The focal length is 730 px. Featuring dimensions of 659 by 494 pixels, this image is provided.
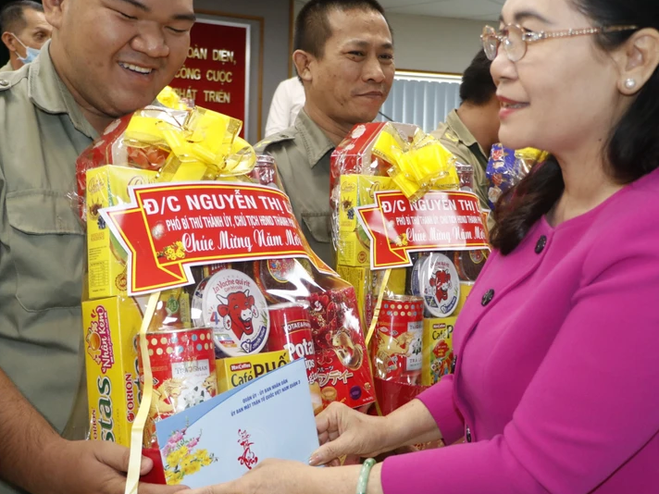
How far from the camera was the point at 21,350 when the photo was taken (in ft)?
3.96

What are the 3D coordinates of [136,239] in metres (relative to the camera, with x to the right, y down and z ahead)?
(-0.26, -0.01, 0.99)

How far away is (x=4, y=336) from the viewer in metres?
1.20

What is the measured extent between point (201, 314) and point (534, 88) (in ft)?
1.91

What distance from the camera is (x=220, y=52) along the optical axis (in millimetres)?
7146

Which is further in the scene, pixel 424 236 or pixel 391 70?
pixel 391 70

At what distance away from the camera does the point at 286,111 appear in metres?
5.06

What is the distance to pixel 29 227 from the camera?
119 centimetres

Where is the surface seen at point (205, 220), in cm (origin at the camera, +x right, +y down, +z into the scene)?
(-18, -4, 104)

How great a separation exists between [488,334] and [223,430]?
17.1 inches

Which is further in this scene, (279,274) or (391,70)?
(391,70)

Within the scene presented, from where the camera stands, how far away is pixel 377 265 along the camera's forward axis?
142cm

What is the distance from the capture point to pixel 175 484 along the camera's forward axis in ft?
3.13

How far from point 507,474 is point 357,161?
762 mm

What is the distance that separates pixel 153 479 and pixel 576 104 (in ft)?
2.57

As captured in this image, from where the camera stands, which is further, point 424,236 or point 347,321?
point 424,236

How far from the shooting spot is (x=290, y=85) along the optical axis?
507 cm

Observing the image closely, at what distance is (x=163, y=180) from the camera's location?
1077 millimetres

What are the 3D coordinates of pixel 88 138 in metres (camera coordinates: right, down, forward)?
(-0.44, -0.20, 1.34)

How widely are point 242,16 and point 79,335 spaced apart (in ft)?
20.9

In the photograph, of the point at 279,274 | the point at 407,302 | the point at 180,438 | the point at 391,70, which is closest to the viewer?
the point at 180,438

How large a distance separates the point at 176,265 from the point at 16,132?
1.54ft

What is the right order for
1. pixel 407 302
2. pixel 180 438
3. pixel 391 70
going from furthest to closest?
pixel 391 70
pixel 407 302
pixel 180 438
